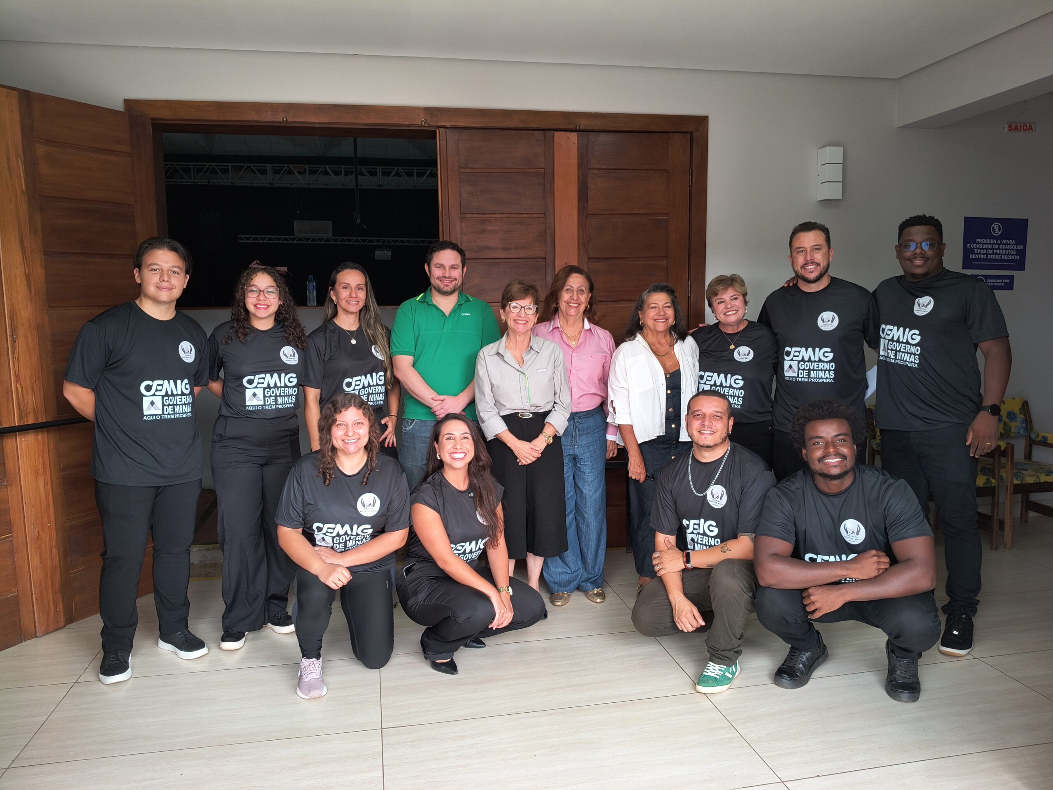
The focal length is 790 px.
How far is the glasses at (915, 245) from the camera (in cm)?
336.0
